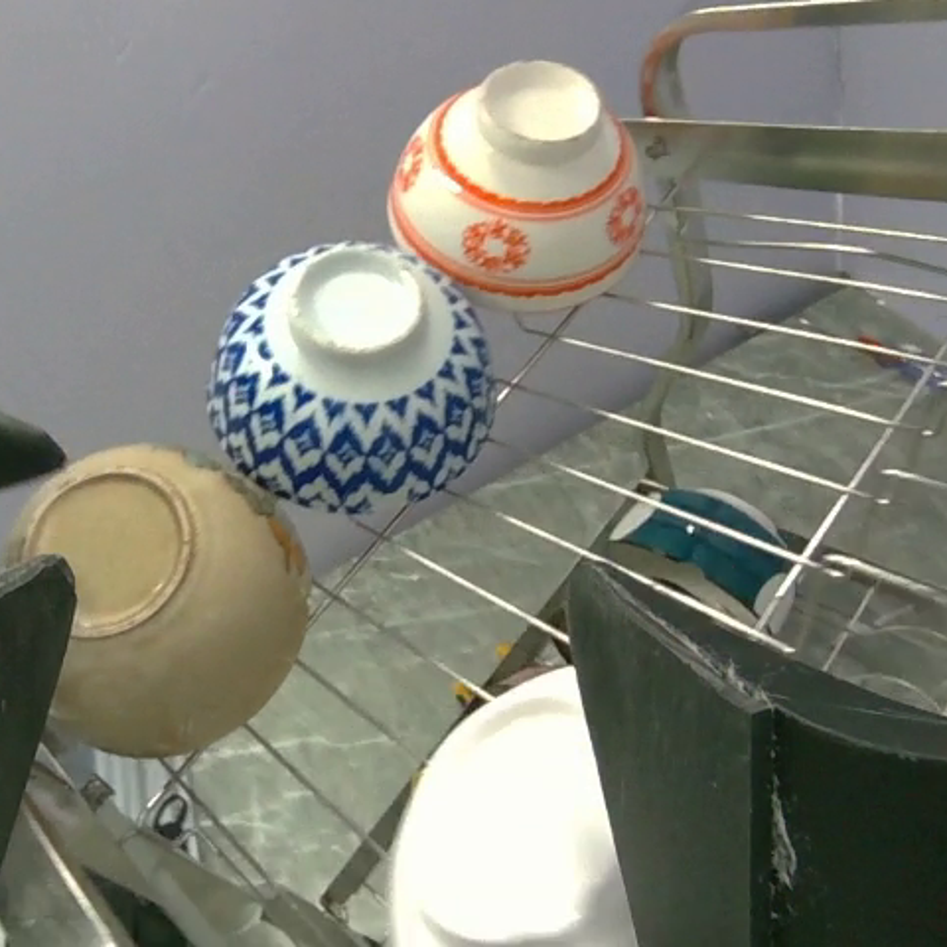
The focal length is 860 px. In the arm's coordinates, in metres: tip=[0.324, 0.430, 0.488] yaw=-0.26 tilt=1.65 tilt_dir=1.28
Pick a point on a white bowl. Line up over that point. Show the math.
White bowl: pixel (502, 869)
Where the gripper would land: (465, 760)
Gap right in the picture ≈ 0.007 m
Gap up in the picture ≈ -0.028 m
Picture right, in the arm's axes = (cos(yaw), sin(yaw)) = (cos(-0.26), sin(-0.26)) = (0.966, -0.257)
Picture up, in the arm's axes = (-sin(yaw), cos(yaw)) = (0.257, 0.966)
Move = gap right × picture right + gap up × picture up = 0.007 × (0.966, -0.257) + (-0.028) × (0.257, 0.966) = (0.000, -0.029) m
New position = tip + move = (0.324, 0.430) + (0.000, -0.029) = (0.324, 0.401) m
Length of the move = √(0.000² + (-0.029)²) = 0.029 m
Lined up before the move (within 0.02 m)? 0.029 ≥ 0.02, so no
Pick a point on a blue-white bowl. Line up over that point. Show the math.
Blue-white bowl: pixel (352, 389)
Where the gripper would land: (465, 760)
Gap right in the picture ≈ -0.027 m
Gap up in the picture ≈ 0.139 m
Picture right, in the arm's axes = (cos(yaw), sin(yaw)) = (cos(-0.26), sin(-0.26)) = (0.966, -0.257)
Picture up, in the arm's axes = (-sin(yaw), cos(yaw)) = (0.257, 0.966)
Move = gap right × picture right + gap up × picture up = -0.027 × (0.966, -0.257) + 0.139 × (0.257, 0.966) = (0.010, 0.141) m
New position = tip + move = (0.324, 0.430) + (0.010, 0.141) = (0.334, 0.571) m
Length of the move = √(0.010² + 0.141²) = 0.141 m
Lined up before the move (within 0.02 m)? 0.141 ≥ 0.02, so no
